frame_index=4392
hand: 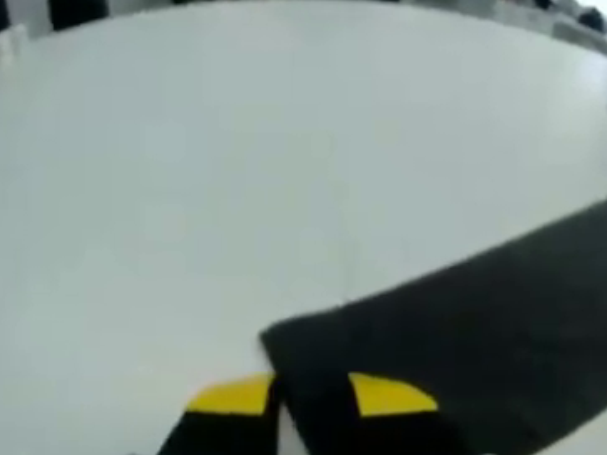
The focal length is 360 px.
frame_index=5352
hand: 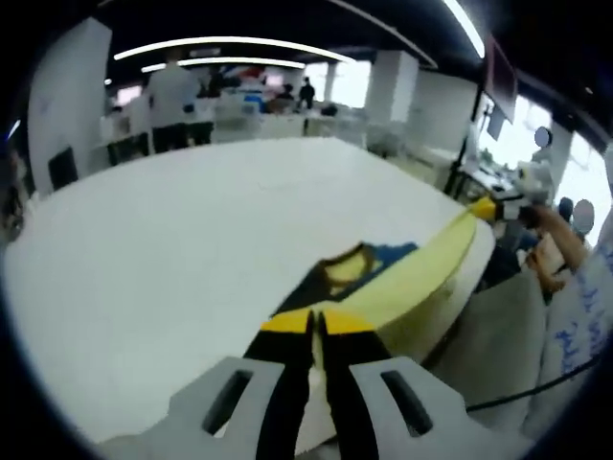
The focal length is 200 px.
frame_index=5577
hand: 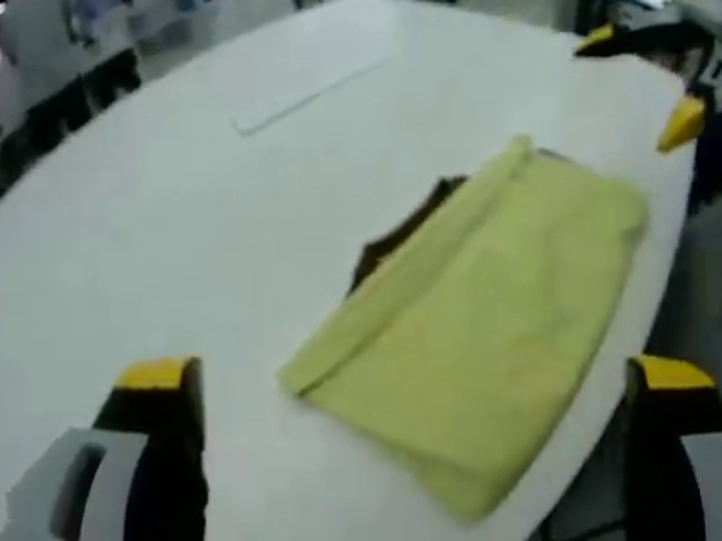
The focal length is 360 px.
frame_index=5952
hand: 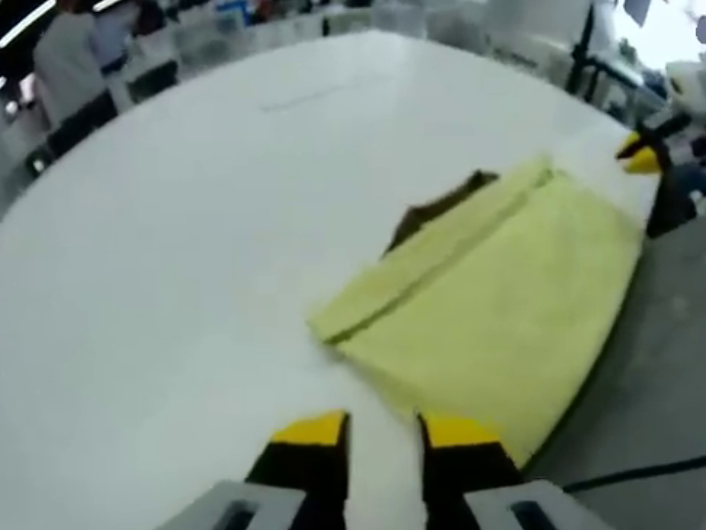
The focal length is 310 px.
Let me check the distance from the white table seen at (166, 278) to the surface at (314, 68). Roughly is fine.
0.64 meters

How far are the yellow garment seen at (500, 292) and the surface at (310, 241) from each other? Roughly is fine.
0.17 meters

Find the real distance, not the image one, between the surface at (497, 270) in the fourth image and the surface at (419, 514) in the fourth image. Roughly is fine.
0.20 meters

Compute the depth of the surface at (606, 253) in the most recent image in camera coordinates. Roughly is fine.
0.25 meters

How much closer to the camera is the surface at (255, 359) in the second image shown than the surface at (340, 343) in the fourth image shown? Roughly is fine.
0.15 meters

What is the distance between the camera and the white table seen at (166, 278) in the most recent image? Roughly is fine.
0.27 meters

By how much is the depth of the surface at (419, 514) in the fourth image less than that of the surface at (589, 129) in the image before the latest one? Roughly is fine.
0.26 meters

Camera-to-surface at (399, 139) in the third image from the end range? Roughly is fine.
3.20 meters

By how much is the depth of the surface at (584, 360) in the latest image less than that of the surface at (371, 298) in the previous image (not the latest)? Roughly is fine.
0.11 meters

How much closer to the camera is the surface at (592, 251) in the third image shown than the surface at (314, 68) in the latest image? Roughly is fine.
0.38 meters

